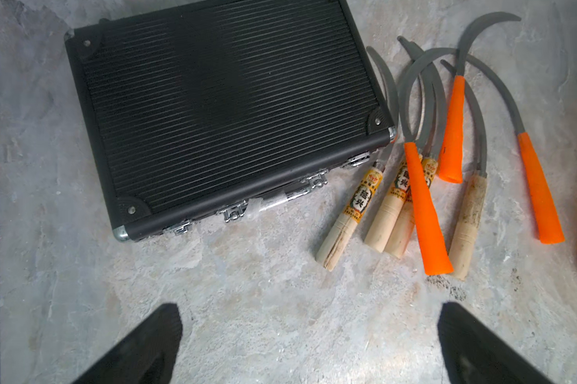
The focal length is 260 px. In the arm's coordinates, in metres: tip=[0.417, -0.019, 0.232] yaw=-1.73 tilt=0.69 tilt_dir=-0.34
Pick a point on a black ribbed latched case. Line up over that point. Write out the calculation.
Black ribbed latched case: at (231, 96)
Where the gripper would land: (282, 249)
Gap right in the picture ≈ -0.057 m
Gap up in the picture ≈ 0.148 m
Picture right, in the arm's axes = (cos(yaw), sin(yaw)) = (cos(-1.73), sin(-1.73)) = (-0.159, -0.987)
Picture up, in the arm's axes = (-sin(yaw), cos(yaw)) = (0.987, -0.159)
Move = gap right · picture right + gap up · picture up = -0.057 · (-0.159, -0.987) + 0.148 · (0.987, -0.159) = (0.155, 0.033) m
Target = tip + move = (0.417, -0.019) + (0.155, 0.033) = (0.572, 0.014) m
Length of the move = √(0.155² + 0.033²) = 0.158 m
Already lined up (within 0.02 m)? 0.158 ≥ 0.02, so no
